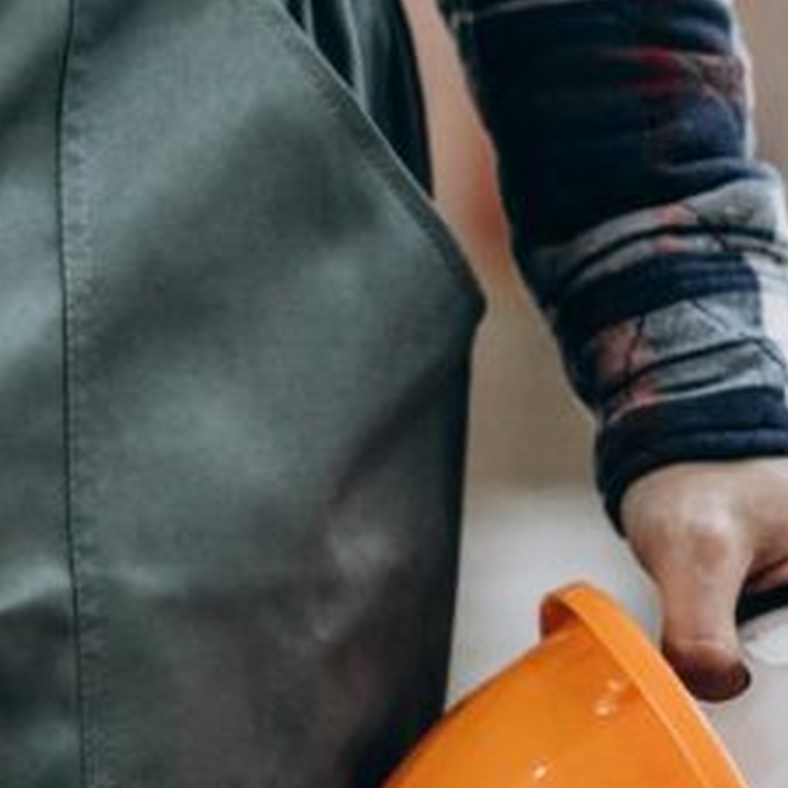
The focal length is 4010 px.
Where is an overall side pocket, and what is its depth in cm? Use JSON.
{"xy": [246, 422], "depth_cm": 115.9}
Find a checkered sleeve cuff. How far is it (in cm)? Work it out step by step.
Location: (688, 334)
Opposite edges: (663, 208), (716, 460)
Apparent span = sqrt((716 - 663)^2 + (460 - 208)^2) = 258 px
Real span: about 7.9 cm
Depth = focal length * real span / apparent span = 4010 * 7.9 / 258 = 122.8 cm
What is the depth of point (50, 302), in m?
1.143
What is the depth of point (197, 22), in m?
1.155
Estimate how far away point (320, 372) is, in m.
1.170
